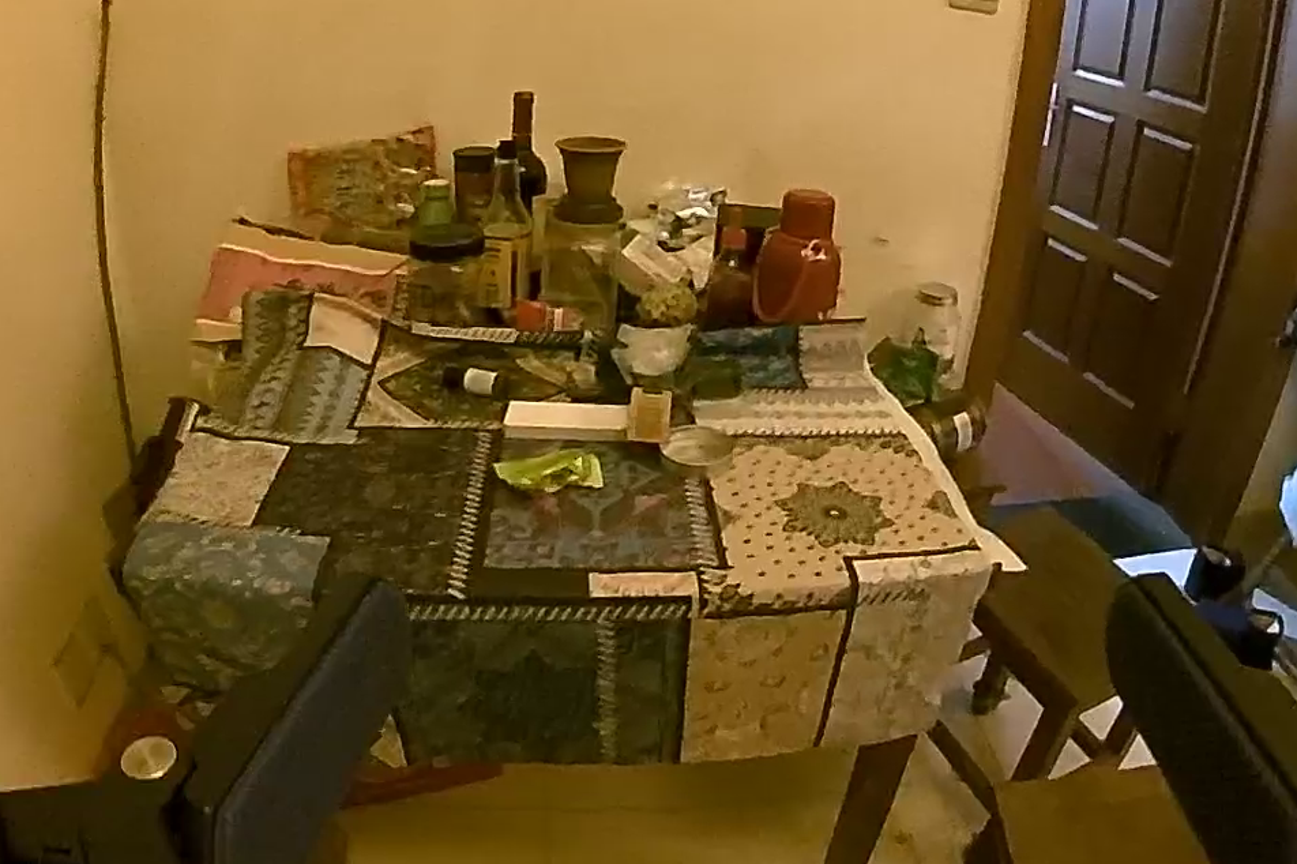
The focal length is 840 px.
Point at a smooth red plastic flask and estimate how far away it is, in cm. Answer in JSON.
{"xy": [801, 262], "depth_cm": 95.8}
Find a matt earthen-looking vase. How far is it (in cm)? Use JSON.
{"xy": [589, 176], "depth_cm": 93.6}
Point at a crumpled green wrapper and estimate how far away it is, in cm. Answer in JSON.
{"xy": [552, 474], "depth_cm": 72.0}
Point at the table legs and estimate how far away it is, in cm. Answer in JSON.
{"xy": [863, 826], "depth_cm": 86.3}
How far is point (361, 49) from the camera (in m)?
1.053
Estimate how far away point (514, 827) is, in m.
1.048
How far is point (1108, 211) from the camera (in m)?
2.097
